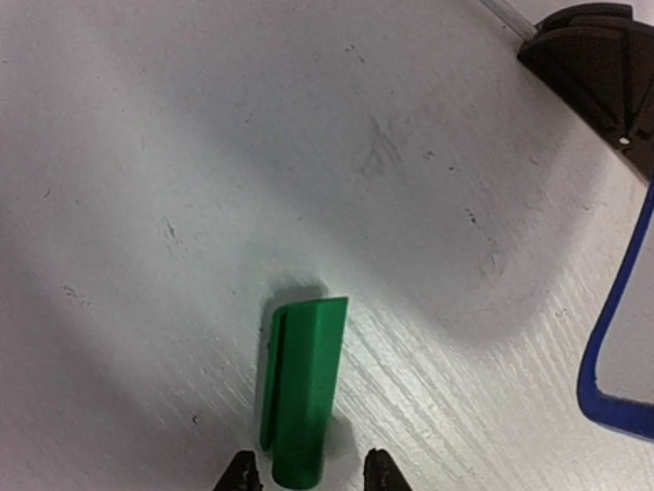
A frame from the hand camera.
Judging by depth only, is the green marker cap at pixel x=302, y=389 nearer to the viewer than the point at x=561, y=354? yes
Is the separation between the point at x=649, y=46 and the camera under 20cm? yes
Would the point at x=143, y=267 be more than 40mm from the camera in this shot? yes
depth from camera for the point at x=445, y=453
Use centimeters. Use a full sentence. Seen from the camera, the point at x=445, y=453 lies at a depth of 10.8cm.
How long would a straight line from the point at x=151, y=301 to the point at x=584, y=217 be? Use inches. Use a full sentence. Going straight from the point at x=151, y=301 to the point at x=584, y=217 covers 4.5in.
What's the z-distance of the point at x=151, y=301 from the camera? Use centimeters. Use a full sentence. The point at x=151, y=301 appears at a camera distance of 9.3cm.
